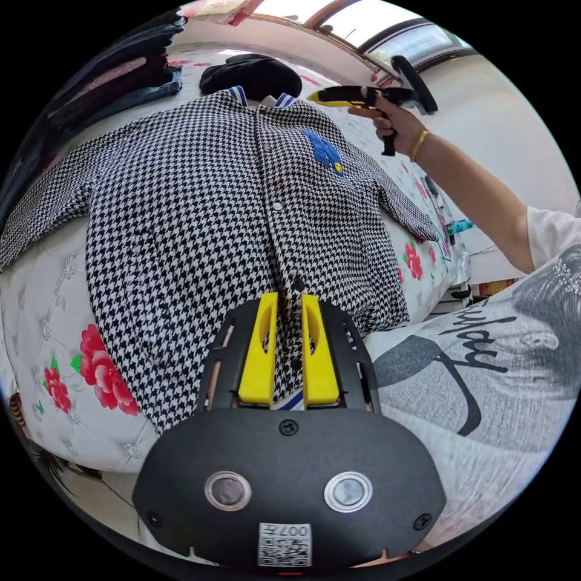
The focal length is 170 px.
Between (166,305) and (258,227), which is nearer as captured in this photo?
(166,305)

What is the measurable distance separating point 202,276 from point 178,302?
5.5 cm

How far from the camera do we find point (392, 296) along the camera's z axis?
0.43 meters

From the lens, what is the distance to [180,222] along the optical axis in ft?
0.77

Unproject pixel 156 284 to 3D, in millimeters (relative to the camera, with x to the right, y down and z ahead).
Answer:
(-216, -18, 215)

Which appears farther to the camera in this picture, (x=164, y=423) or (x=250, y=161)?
(x=250, y=161)

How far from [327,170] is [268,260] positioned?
1.050 feet

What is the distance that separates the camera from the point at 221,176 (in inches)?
10.88

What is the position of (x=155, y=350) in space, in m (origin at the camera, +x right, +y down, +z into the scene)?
(-0.203, 0.079, 0.194)

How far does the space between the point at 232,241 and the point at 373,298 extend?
330 millimetres

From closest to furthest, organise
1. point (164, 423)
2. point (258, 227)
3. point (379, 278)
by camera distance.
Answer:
point (164, 423)
point (258, 227)
point (379, 278)

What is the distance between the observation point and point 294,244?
0.996ft

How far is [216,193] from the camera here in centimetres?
26.7

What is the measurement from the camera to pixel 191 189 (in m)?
0.24

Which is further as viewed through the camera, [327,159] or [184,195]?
[327,159]

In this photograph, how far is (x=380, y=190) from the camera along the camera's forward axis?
48.7cm

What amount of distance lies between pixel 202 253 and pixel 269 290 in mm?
127

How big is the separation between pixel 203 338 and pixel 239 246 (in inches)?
6.33

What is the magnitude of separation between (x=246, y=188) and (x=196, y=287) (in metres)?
0.22

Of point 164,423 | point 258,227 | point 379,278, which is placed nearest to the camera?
point 164,423

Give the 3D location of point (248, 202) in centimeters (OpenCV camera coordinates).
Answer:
(-9.1, -18.4, 30.1)

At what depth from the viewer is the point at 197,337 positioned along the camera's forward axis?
0.23 meters

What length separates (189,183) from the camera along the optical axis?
24.3 centimetres
